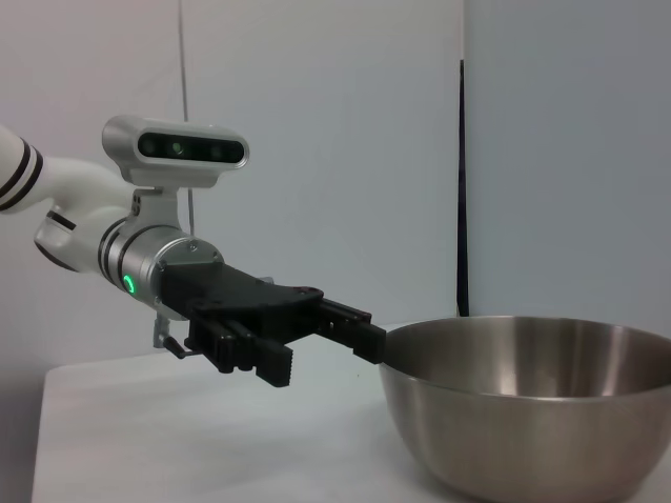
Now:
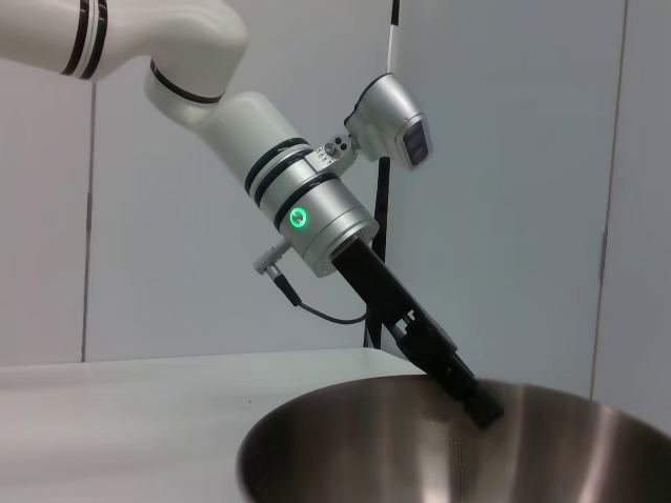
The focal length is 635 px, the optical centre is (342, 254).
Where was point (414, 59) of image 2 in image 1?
[487, 22]
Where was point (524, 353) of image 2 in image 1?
[626, 311]
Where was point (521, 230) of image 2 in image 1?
[615, 187]
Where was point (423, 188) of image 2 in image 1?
[506, 153]
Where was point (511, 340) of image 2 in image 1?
[612, 299]
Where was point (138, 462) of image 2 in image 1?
[267, 436]
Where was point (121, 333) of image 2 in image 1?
hidden
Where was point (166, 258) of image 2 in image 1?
[262, 245]
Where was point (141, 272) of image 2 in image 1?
[241, 260]
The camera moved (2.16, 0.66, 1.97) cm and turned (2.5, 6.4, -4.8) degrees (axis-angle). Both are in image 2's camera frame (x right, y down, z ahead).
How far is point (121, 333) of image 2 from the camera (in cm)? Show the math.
Match in image 1: hidden, so can't triangulate
Estimated depth ≈ 78.3 cm
